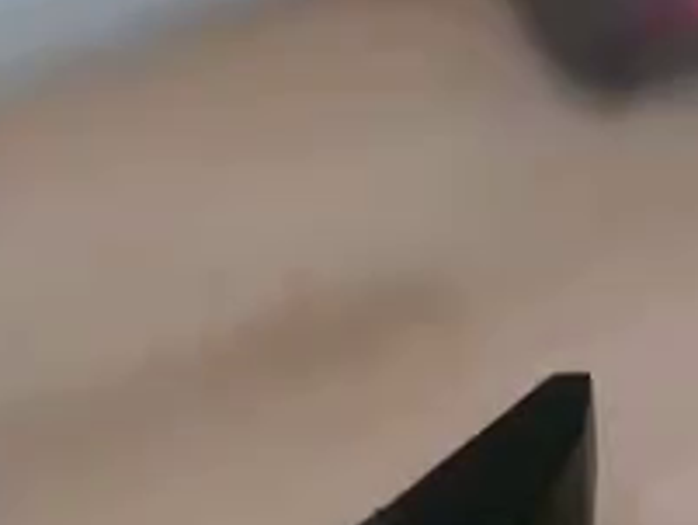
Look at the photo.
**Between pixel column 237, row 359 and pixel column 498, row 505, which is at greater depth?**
pixel column 237, row 359

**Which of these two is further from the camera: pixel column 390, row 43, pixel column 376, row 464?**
pixel column 390, row 43

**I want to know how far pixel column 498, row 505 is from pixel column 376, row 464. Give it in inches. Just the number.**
11

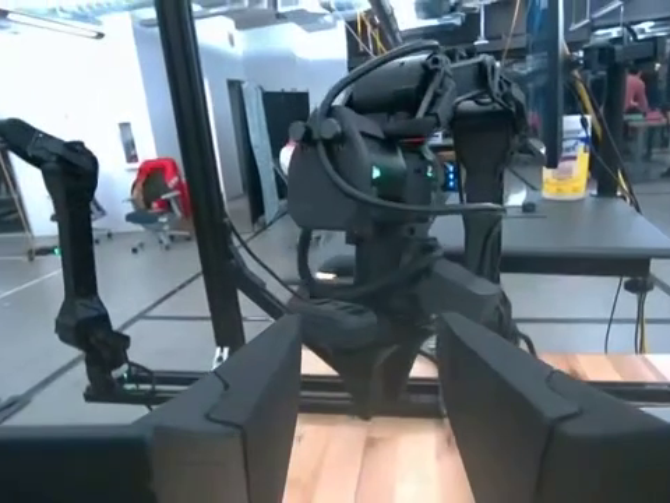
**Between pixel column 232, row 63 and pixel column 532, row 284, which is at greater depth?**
pixel column 232, row 63

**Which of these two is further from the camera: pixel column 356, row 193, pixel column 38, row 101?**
pixel column 38, row 101

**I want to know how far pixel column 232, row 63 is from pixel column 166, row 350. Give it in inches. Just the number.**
148

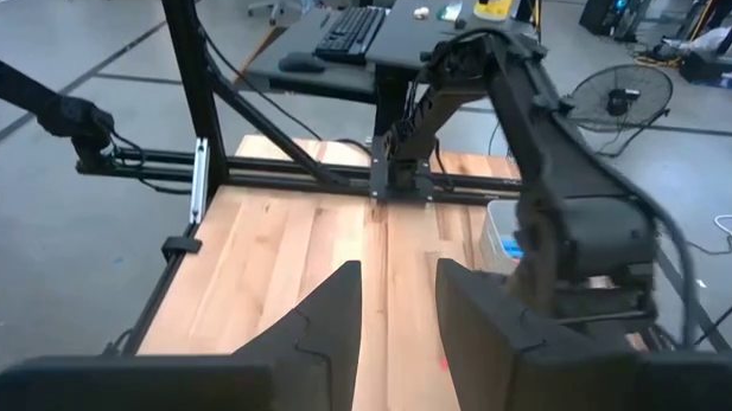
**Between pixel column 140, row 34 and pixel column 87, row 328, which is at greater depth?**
pixel column 140, row 34

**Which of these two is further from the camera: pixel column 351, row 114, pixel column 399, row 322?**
pixel column 351, row 114

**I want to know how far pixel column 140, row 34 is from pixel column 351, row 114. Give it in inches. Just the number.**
89

